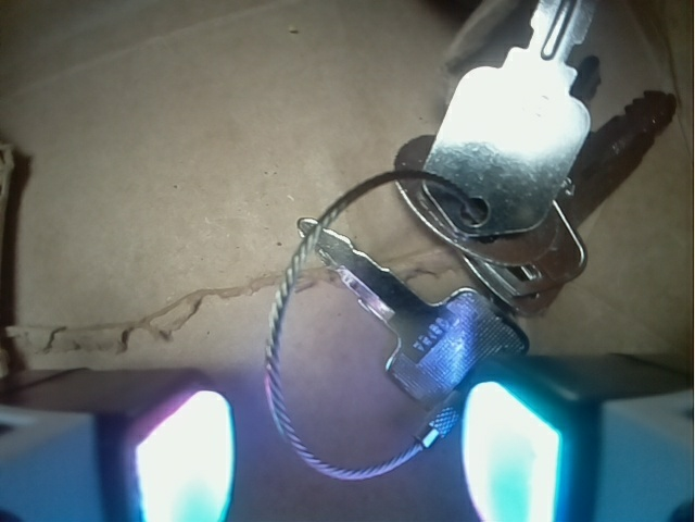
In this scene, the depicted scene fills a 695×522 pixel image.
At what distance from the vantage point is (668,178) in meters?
0.073

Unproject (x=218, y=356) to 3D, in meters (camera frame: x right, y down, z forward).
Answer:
(-0.023, 0.018, 0.072)

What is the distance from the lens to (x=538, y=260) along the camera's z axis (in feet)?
0.223

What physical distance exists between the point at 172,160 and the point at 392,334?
0.059m

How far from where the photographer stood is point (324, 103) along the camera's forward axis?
77mm

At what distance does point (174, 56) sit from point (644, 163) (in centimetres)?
10.8

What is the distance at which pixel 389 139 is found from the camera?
0.076 metres

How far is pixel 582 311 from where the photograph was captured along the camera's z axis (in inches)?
2.82

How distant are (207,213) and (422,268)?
1.81 inches

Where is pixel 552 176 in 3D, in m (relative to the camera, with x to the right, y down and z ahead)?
(0.038, -0.015, 0.060)

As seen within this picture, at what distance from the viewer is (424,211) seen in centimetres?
7.2

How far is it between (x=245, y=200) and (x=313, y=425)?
0.048 meters

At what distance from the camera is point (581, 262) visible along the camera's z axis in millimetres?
68

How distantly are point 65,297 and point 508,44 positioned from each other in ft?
0.331

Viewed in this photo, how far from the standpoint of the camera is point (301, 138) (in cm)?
7.6

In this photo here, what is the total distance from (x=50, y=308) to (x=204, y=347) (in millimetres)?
35

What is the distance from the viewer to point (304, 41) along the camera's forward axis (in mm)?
78

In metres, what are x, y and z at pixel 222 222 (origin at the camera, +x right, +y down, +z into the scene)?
(-0.023, -0.009, 0.075)
